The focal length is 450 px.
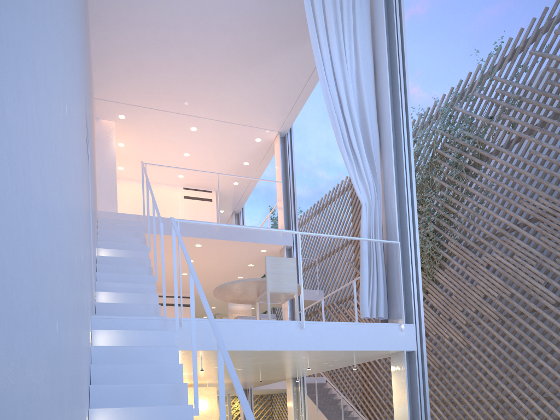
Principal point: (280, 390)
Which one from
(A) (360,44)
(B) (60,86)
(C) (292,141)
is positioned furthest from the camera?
(C) (292,141)

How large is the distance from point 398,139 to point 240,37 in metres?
1.61

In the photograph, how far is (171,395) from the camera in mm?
1788

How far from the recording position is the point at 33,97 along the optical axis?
60 centimetres

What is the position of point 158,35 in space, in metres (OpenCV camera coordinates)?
(-0.90, -2.64, 3.35)

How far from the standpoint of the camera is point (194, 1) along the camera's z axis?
3.09 meters

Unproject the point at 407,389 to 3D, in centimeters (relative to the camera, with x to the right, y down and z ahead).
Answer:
(77, -1, 271)

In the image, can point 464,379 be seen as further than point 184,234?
Yes

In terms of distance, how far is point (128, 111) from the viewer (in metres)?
4.16

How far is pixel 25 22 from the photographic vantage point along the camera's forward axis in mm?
558

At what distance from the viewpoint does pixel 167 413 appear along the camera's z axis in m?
1.67

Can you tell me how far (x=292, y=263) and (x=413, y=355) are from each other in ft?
3.02

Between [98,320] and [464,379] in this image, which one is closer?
[98,320]

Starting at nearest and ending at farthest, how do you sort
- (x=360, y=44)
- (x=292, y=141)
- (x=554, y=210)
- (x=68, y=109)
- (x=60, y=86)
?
(x=60, y=86) → (x=68, y=109) → (x=360, y=44) → (x=554, y=210) → (x=292, y=141)

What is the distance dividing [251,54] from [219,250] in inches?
64.7

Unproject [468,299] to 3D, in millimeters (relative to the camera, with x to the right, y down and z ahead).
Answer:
(1864, -900, 4452)

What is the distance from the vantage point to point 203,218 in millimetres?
5613

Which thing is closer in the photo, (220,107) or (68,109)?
(68,109)

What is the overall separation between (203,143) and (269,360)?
10.2 feet

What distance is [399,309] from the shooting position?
2749 mm

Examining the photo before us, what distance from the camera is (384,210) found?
2.87m

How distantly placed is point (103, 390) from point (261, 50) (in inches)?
129

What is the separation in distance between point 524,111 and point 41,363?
15.5 ft
